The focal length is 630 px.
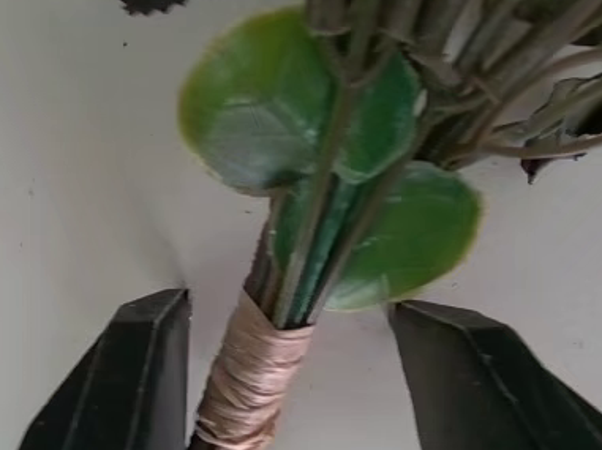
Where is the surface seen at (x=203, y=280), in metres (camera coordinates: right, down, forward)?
(-0.017, 0.010, 0.106)

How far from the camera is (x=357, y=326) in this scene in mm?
104

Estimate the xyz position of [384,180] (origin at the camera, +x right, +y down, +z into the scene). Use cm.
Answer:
(1.0, -0.5, 7.8)

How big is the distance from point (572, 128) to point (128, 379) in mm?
69

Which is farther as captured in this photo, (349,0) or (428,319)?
(428,319)

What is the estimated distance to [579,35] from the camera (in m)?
0.078

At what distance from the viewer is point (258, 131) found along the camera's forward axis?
75mm

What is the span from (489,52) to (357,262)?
0.030m

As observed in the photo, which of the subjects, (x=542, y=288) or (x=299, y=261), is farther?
(x=542, y=288)

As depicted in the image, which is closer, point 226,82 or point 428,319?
point 226,82

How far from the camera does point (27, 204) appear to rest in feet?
0.343

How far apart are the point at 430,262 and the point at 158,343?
3.8cm

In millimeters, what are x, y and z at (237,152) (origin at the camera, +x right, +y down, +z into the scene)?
(-8, -9, 77)

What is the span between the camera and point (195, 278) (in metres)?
0.107

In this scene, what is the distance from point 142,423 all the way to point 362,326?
4.8cm

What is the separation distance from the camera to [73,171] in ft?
0.338

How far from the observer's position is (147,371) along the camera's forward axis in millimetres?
73

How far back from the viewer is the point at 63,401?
2.62 inches

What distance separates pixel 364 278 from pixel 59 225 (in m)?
0.055

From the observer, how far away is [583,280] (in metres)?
0.105
